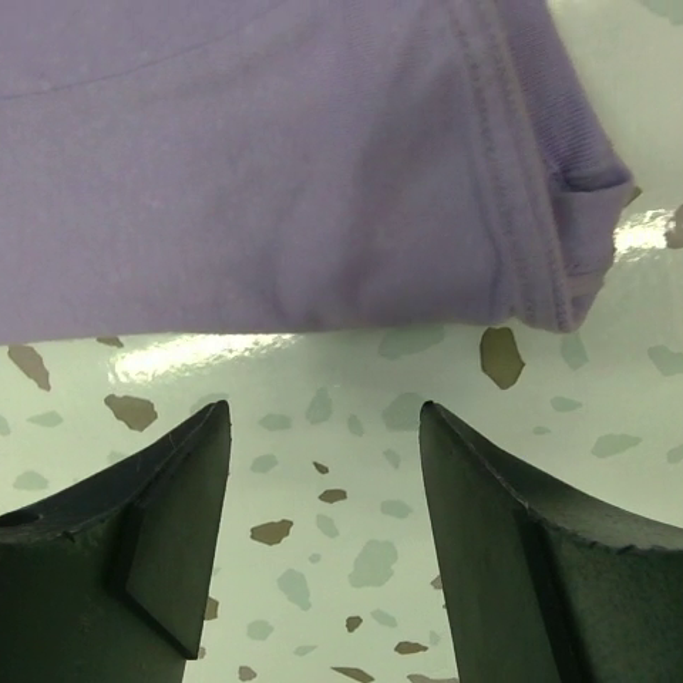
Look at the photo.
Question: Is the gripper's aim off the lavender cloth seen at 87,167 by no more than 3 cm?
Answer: No.

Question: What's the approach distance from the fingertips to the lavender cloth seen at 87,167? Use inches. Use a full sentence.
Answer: In the pointing direction, the distance still to close between the jaws and the lavender cloth seen at 87,167 is 2.6 in.

